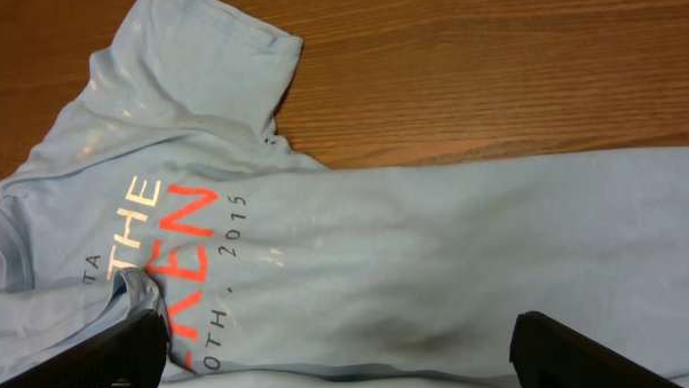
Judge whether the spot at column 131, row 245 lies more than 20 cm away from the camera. yes
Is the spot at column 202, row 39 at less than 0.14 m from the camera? no
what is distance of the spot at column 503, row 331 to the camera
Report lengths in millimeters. Around 240 mm.
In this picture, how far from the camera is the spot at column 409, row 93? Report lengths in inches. It's 11.2 in away.
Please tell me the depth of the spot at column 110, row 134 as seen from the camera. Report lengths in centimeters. About 33.6 cm.
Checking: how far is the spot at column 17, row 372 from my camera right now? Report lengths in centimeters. Looks like 30.3 cm.
